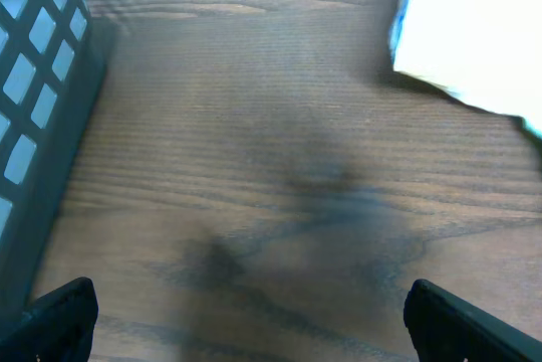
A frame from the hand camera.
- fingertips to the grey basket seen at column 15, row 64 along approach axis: 10 centimetres.
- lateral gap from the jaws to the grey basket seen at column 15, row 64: Left 12 centimetres.
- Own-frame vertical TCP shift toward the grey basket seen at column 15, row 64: Up.
